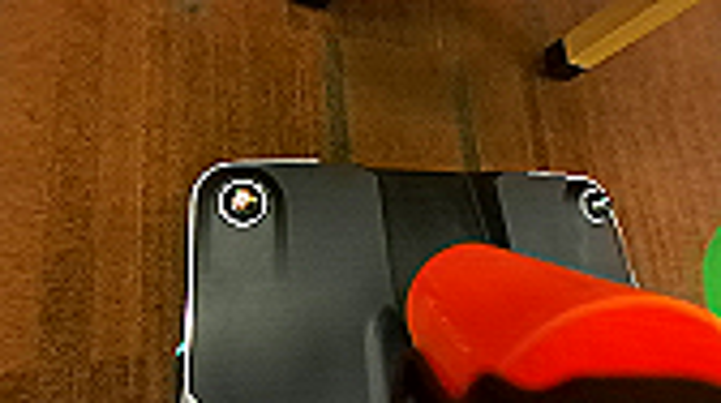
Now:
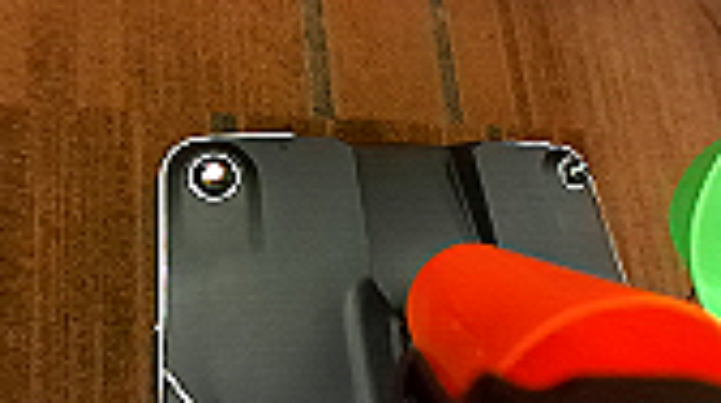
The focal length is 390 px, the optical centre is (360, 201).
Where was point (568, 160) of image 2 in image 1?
[590, 192]
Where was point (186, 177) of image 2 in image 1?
[216, 203]
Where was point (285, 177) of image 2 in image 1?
[311, 204]
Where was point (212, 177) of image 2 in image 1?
[241, 203]
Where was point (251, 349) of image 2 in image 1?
[273, 376]
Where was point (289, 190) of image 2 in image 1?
[315, 217]
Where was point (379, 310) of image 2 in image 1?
[400, 341]
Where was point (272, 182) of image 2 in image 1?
[298, 208]
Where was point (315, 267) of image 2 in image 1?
[338, 295]
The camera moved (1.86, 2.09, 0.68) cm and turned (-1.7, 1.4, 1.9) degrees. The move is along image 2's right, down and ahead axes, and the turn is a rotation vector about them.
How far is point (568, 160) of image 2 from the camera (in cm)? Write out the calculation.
In image 1: (590, 192)
Lens distortion: small
Without the rotation = (590, 192) rotated by (1.7, -1.4, -1.9) degrees = (577, 173)
Disparity in y = 173 - 160 = 13 px
Pixels from centre = 173 - 201 = -28 px
Depth = (focal length * move down - pixels from centre * move ahead) / disparity = (390 * 2.09 - (-28) * 0.68) / 13 = (815.1 - (-19.04)) / 13 = 834.14 / 13 = 64.2 cm
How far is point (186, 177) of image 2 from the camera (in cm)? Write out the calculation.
In image 1: (216, 203)
Lens distortion: small
Without the rotation = (216, 203) rotated by (1.7, -1.4, -1.9) degrees = (205, 196)
Disparity in x = 205 - 186 = 19 px
Pixels from centre = 205 - 360 = -155 px
Depth = (focal length * move right - pixels from centre * move ahead) / disparity = (390 * 1.86 - (-155) * 0.68) / 19 = (725.4 - (-105.4)) / 19 = 830.8 / 19 = 43.7 cm
